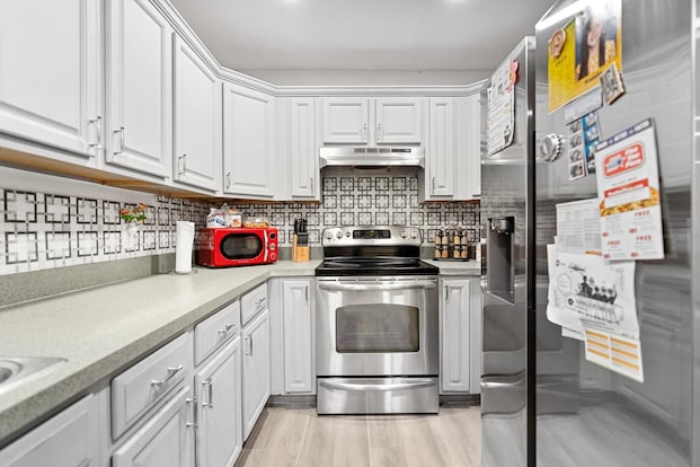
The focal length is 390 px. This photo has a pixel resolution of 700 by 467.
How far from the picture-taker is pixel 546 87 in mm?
1061

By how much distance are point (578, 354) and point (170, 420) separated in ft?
3.67

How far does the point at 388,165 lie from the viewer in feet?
9.38

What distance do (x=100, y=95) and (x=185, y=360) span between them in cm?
93

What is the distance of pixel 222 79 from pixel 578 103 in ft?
7.38

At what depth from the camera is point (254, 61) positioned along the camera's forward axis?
309cm

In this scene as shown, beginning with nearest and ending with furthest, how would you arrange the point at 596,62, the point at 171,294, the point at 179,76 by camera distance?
the point at 596,62 → the point at 171,294 → the point at 179,76

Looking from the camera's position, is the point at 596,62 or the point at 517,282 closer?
the point at 596,62

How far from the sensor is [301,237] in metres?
3.08

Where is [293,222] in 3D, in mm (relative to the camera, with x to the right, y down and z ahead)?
(-461, -87, 3203)

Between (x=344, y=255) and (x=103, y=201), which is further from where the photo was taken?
(x=344, y=255)

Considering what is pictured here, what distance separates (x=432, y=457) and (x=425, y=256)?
1536mm

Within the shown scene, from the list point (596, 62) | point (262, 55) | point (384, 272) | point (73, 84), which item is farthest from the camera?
point (262, 55)

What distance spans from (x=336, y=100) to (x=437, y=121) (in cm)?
76

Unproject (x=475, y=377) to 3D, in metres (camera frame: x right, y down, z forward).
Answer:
(0.83, 0.95, 2.56)

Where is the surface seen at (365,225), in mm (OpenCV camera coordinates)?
(129, -68, 3173)

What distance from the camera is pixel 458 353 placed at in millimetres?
2572

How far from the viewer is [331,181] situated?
3196 mm

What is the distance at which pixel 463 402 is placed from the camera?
2.62 metres

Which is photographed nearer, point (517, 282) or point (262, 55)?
point (517, 282)

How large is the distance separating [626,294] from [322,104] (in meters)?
2.49

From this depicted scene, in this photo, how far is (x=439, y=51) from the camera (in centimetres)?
291

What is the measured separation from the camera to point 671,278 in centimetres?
67
